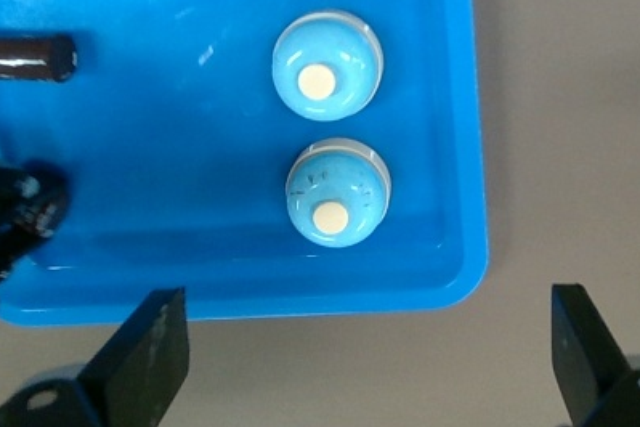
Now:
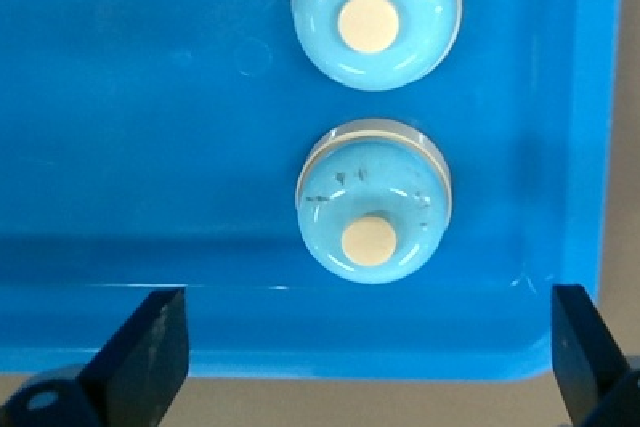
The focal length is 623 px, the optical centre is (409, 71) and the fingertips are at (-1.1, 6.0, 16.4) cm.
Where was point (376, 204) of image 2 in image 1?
[333, 194]
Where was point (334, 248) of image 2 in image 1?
[310, 224]
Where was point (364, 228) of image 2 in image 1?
[327, 210]
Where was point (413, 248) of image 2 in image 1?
[362, 220]
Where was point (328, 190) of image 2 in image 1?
[303, 187]
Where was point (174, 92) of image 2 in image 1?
[202, 129]
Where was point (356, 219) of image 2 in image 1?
[321, 204]
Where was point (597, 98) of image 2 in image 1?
[469, 114]
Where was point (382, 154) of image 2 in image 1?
[336, 161]
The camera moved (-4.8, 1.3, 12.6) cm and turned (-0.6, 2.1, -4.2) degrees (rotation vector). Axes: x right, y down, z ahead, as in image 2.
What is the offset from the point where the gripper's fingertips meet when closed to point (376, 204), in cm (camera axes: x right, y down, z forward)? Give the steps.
Match in image 1: (333, 194)
Lens distortion: small
Corrected for the turn = (333, 194) rotated by (0.6, -2.1, 4.2) degrees = (301, 181)
Disparity in x = 301 - 376 = -75 px
Pixels from centre = 301 - 409 = -108 px
Depth = (focal length * move right - pixels from centre * move ahead) / disparity = (623 * (-4.8) - (-108) * 12.6) / (-75) = (-2990.4 - (-1360.8)) / (-75) = -1629.6 / (-75) = 21.7 cm
Right of the camera = (x - centre x) * depth / focal length = (376 - 409) * 21.7 / 623 = -1.1 cm
Down from the camera = (y - centre y) * depth / focal length = (204 - 71) * 21.7 / 623 = 4.6 cm
Offset = (right, down, depth) - fingertips = (-1.1, 4.6, 21.7) - (-1.1, 6.0, 16.4) = (0.0, -1.4, 5.3) cm
Would the fingertips close on that exact spot? no
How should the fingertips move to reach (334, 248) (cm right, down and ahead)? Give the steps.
Match in image 1: (310, 224)
Lens distortion: small
Corrected for the turn = (310, 224) rotated by (0.6, -2.1, 4.2) degrees = (276, 210)
Disparity in x = 276 - 334 = -58 px
Pixels from centre = 276 - 409 = -133 px
Depth = (focal length * move right - pixels from centre * move ahead) / disparity = (623 * (-4.8) - (-133) * 12.6) / (-58) = (-2990.4 - (-1675.8)) / (-58) = -1314.6 / (-58) = 22.7 cm
Right of the camera = (x - centre x) * depth / focal length = (334 - 409) * 22.7 / 623 = -2.7 cm
Down from the camera = (y - centre y) * depth / focal length = (248 - 71) * 22.7 / 623 = 6.4 cm
Offset = (right, down, depth) - fingertips = (-2.7, 6.4, 22.7) - (-1.1, 6.0, 16.4) = (-1.6, 0.4, 6.3) cm
Would the fingertips close on that exact spot? no
